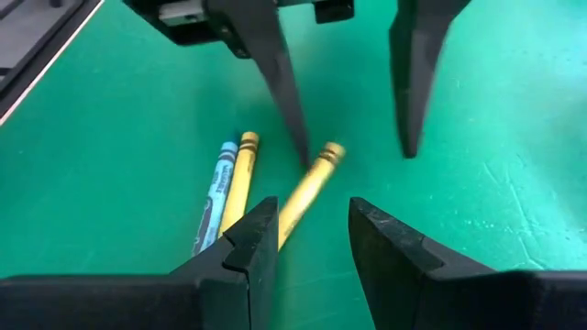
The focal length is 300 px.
Q: Lining up with the blue crayon at (223, 174) — what's the left/right and up/down move for the gripper? Round it.
A: left: 4cm; up: 0cm
Q: From this vantage point, how far off is the yellow-green crayon at (313, 182)? Round it.
A: about 14cm
Q: how far away is the blue crayon at (223, 174) from the camera in this shot
Round it.
A: about 14cm
